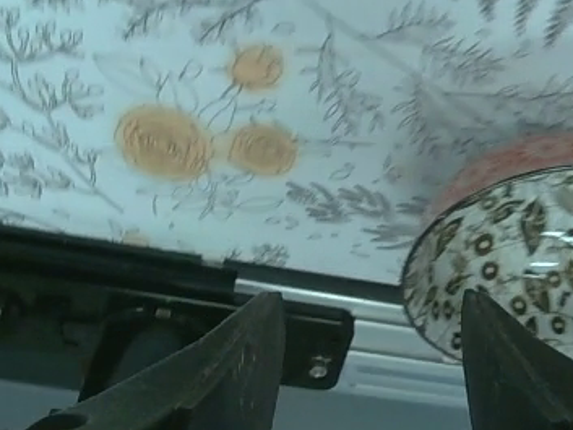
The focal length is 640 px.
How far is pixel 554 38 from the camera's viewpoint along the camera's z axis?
0.219 m

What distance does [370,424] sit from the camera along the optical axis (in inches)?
16.63

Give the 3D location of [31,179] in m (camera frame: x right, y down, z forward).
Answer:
(-0.110, -0.015, 0.295)

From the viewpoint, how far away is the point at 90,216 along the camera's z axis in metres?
0.308

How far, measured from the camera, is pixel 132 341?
322 millimetres

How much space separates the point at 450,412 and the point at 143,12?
30.7 centimetres

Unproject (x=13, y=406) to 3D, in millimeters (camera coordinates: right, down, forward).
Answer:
(-175, 125, 438)

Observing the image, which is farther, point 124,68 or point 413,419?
point 413,419

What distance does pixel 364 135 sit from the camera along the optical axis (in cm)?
25.9

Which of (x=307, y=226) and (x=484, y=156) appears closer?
(x=484, y=156)

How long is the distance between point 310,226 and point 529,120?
0.359 ft

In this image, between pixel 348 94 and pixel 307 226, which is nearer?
pixel 348 94

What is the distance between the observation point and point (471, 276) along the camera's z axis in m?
0.277

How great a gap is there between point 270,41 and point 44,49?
84 mm

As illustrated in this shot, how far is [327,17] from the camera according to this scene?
0.226 metres

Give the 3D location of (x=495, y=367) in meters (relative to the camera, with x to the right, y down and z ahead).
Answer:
(0.034, 0.025, 0.100)

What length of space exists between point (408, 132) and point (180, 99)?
0.091 metres

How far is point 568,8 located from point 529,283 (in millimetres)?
123

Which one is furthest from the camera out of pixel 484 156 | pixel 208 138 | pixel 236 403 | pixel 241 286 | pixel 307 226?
pixel 241 286

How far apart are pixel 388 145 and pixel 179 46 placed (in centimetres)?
8.9

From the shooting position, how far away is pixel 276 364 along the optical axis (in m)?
0.141

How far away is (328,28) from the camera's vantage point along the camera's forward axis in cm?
22.9

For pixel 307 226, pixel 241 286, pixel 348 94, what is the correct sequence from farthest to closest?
pixel 241 286 → pixel 307 226 → pixel 348 94
